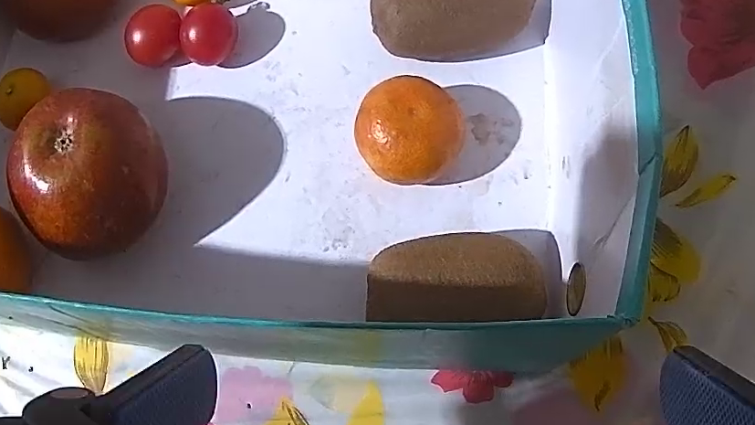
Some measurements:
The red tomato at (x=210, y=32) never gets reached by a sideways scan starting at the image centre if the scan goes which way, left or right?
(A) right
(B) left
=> A
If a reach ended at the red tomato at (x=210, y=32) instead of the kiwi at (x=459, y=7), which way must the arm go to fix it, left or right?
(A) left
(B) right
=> B
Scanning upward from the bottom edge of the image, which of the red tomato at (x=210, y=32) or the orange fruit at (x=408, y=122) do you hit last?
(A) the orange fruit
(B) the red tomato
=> B
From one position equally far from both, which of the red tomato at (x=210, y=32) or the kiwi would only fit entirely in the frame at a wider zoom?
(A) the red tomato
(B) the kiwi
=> B
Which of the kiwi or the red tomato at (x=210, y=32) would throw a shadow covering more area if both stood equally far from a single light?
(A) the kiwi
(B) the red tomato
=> A
